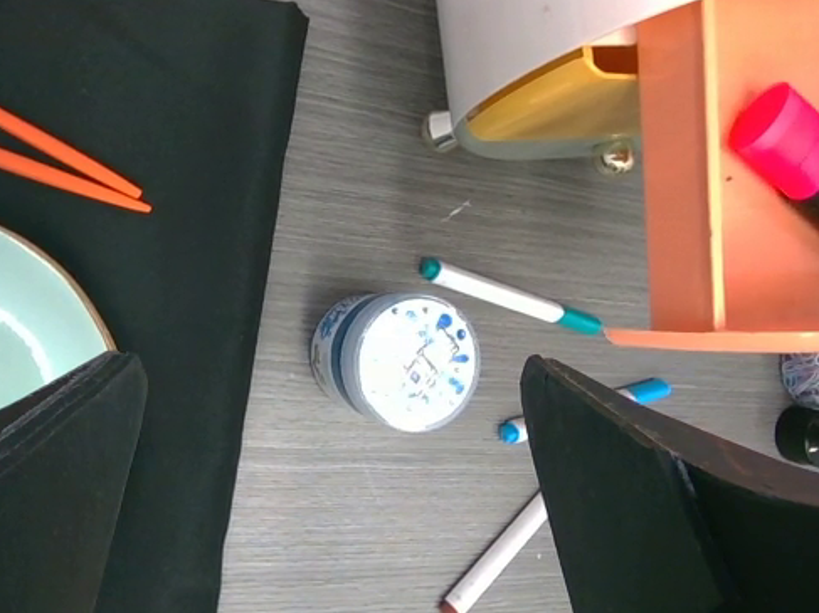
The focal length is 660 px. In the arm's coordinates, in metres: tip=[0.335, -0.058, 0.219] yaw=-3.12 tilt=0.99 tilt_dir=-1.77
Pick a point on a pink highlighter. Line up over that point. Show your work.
Pink highlighter: at (784, 140)
Where the gripper would land: (214, 353)
Gap right in the image ≈ 0.159 m
Gap up in the image ≈ 0.070 m
Image right, in the arm's axes = (cos(yaw), sin(yaw)) = (cos(-3.12), sin(-3.12)) = (-1.000, -0.022)
Image up, in the arm's axes = (-sin(yaw), cos(yaw)) = (0.022, -1.000)
Move = gap right × image right + gap up × image up = 0.159 × (-1.000, -0.022) + 0.070 × (0.022, -1.000) = (-0.157, -0.073) m
Target = tip + move = (0.335, -0.058) + (-0.157, -0.073) = (0.178, -0.131) m
Distance to move = √((-0.157)² + (-0.073)²) = 0.173 m
Lined up already (within 0.02 m)? 0.173 ≥ 0.02, so no
